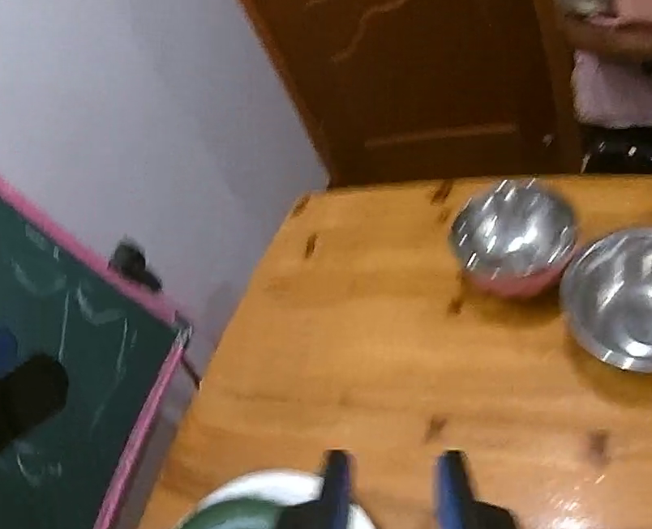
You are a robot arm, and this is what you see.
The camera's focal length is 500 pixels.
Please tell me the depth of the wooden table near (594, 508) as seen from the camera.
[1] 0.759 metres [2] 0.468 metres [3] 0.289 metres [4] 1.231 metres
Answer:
[3] 0.289 metres
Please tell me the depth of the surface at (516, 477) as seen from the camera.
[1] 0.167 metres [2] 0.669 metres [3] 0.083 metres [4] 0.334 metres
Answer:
[4] 0.334 metres
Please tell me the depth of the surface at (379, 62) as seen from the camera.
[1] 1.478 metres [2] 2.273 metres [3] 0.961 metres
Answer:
[1] 1.478 metres
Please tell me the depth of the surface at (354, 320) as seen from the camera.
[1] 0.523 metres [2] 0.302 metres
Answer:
[1] 0.523 metres
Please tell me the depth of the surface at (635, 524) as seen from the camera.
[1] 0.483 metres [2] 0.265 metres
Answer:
[2] 0.265 metres
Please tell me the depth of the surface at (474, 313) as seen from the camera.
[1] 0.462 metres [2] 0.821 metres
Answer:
[1] 0.462 metres
